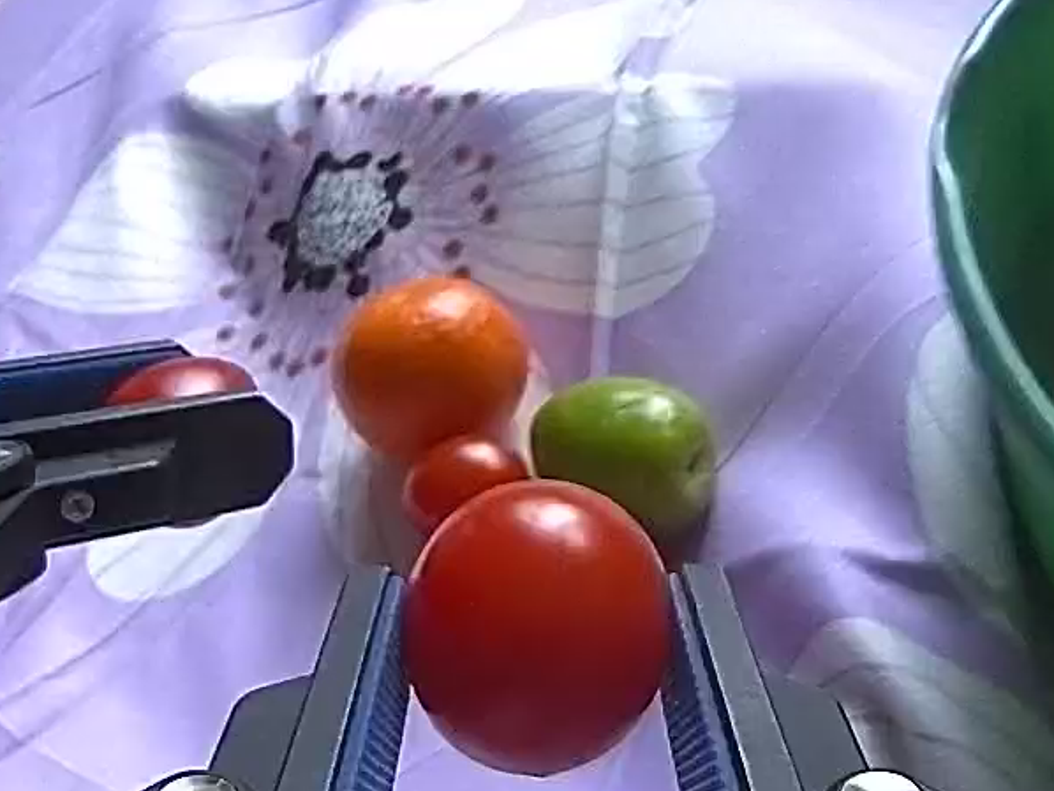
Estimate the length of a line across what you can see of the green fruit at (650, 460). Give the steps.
Physical size ≈ 4.0 cm
Endpoints: (551, 396), (711, 499)
Size in pixels = √((711 - 551)² + (499 - 396)²) = 190 px
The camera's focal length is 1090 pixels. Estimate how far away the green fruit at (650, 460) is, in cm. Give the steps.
Distance from the camera = focal length × physical size / size in pixels = 1090 × 4.0 / 190 = 22.9 cm
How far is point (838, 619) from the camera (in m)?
0.168
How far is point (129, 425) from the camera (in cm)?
14.6
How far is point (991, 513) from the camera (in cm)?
17.2
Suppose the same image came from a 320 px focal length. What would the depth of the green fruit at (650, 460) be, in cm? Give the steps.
Distance from the camera = focal length × physical size / size in pixels = 320 × 4.0 / 190 = 6.7 cm
